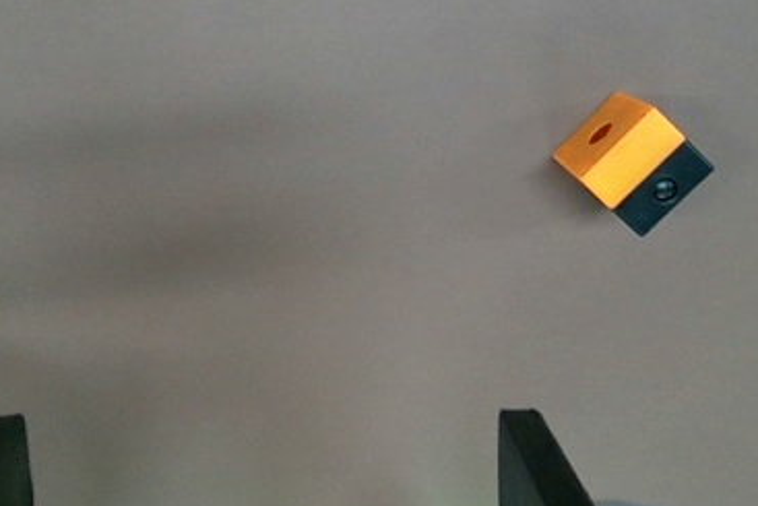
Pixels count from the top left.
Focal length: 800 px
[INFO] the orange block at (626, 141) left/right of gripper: right
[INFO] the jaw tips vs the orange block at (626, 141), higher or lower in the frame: lower
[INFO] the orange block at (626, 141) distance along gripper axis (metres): 0.387
